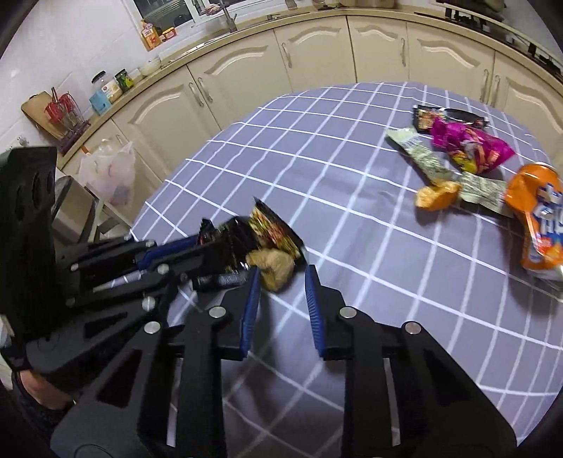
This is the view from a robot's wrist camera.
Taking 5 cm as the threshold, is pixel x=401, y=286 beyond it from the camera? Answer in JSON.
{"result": true}
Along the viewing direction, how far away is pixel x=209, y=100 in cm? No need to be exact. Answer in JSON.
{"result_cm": 89}
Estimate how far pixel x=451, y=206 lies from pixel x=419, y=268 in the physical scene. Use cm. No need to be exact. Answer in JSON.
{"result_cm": 6}
